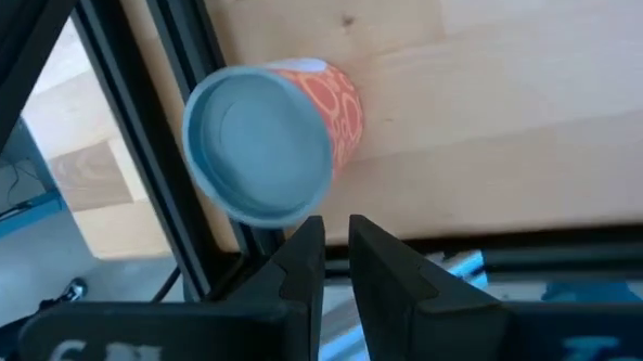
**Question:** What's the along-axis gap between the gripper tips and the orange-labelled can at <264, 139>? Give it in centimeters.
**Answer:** 4.7 centimeters

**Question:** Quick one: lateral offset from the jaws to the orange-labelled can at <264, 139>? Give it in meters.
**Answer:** left by 0.025 meters

